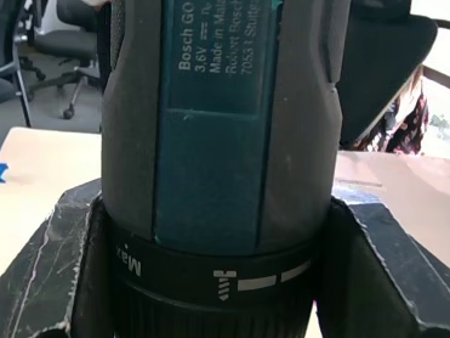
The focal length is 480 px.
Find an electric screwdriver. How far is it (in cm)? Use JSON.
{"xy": [221, 117], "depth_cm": 6.4}
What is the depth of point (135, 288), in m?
0.07
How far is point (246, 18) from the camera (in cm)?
6.1
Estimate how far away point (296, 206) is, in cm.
6.9
